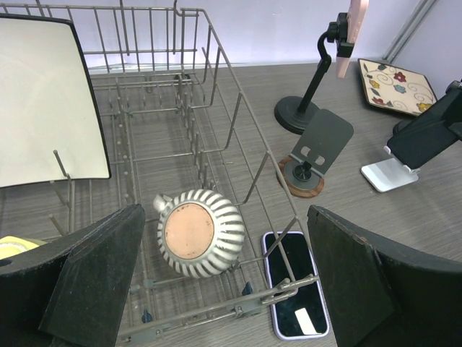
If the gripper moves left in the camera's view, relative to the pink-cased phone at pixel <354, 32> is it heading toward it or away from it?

Away from it

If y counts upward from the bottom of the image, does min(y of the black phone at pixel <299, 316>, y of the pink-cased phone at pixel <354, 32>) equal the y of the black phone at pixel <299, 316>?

Yes

